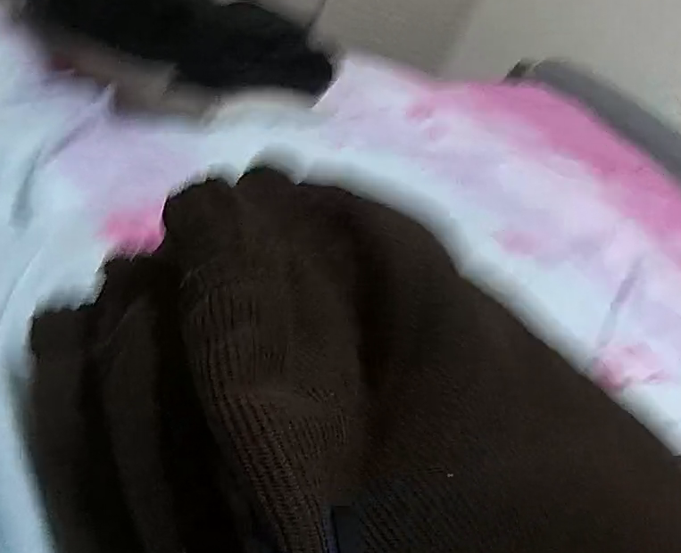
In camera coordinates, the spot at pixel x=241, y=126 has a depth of 51.3 centimeters.
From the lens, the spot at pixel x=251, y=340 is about 12.0 centimeters away.
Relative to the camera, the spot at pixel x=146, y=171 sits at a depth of 38.5 centimeters.
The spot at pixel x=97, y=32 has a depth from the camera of 45.7 centimeters.
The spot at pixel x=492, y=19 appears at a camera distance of 232.9 centimeters.
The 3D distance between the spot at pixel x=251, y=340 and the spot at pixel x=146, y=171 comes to 30.6 centimeters.
